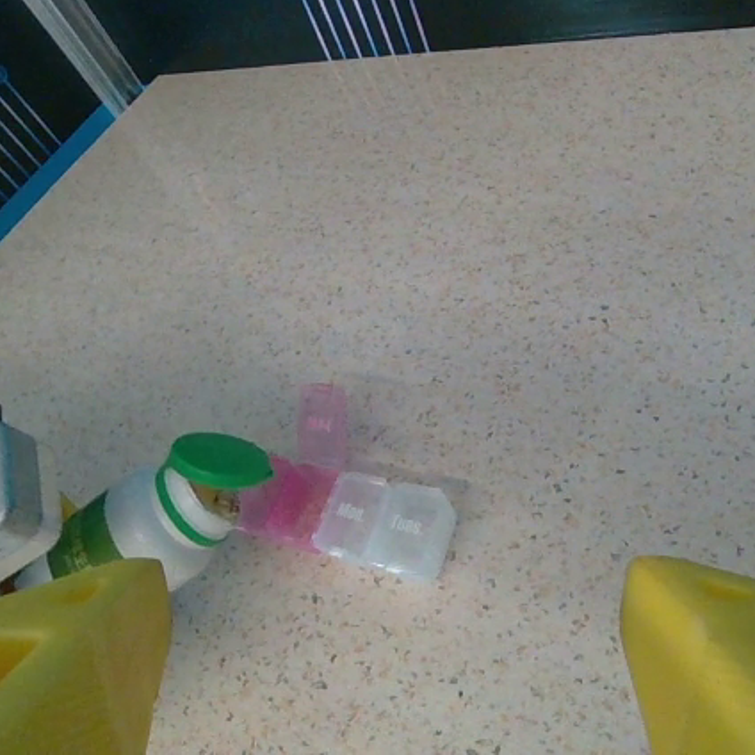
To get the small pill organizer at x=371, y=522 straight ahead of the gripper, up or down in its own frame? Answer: down
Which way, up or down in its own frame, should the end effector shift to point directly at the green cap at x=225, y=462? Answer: down
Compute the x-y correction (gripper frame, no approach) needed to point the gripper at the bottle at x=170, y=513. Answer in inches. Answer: 3.2 inches to the left, 4.1 inches down
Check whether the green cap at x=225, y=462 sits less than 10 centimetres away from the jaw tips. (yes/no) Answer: no
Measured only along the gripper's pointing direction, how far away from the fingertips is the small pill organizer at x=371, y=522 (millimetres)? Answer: about 176 millimetres
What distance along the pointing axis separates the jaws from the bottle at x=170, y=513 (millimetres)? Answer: about 137 millimetres
